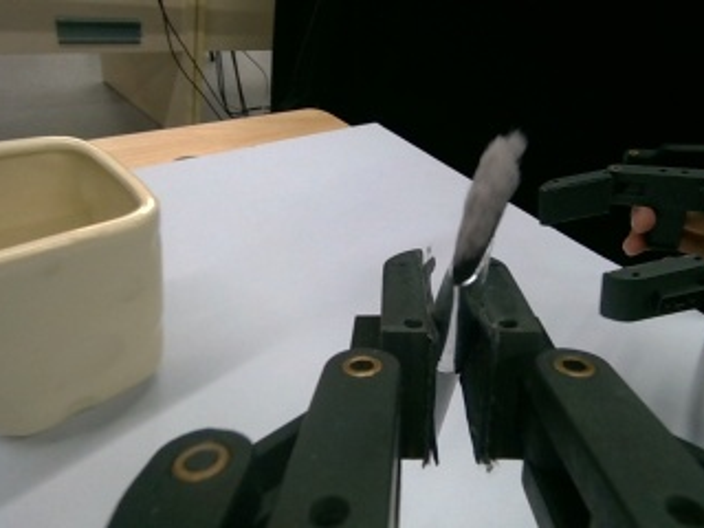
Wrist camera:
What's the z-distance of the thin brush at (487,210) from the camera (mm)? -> 79
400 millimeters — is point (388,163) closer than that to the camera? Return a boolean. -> false
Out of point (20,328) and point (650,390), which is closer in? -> point (20,328)
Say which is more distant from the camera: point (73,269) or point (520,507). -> point (520,507)
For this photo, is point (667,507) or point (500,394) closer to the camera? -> point (667,507)
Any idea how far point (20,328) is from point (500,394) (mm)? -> 183
